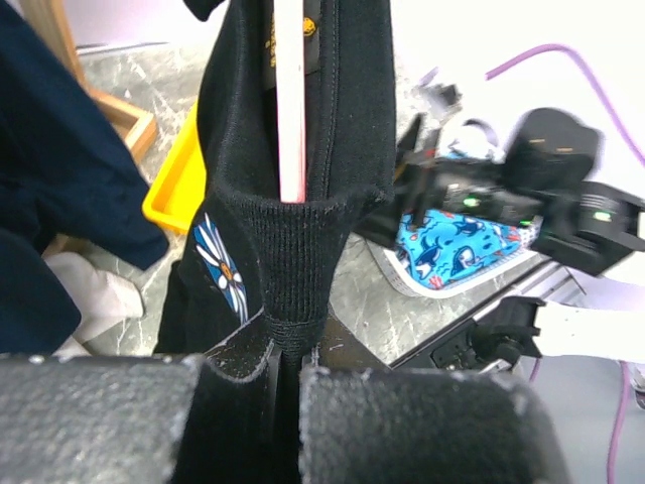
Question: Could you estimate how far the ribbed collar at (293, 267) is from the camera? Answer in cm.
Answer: 7.8 cm

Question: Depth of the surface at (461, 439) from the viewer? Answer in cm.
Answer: 3.0 cm

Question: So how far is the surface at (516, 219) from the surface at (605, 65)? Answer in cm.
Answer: 43.7 cm

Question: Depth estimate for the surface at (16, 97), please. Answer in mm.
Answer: 481 mm

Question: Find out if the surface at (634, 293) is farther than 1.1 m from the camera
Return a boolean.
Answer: False

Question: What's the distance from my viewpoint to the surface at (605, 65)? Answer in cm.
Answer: 62.3 cm

